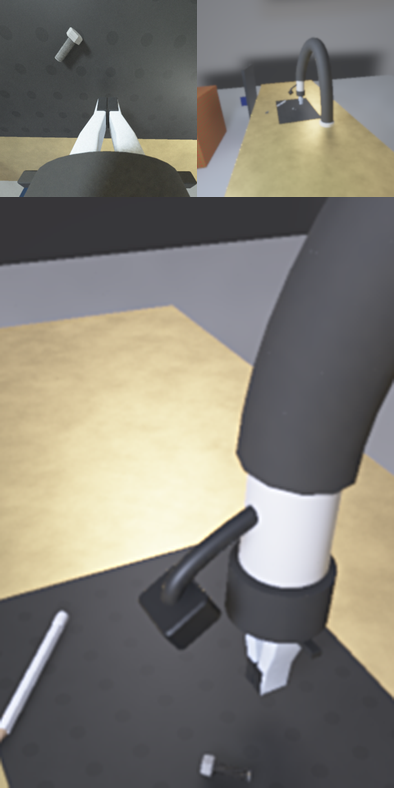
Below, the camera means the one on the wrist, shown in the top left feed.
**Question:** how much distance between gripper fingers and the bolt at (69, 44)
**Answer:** 7.5 cm

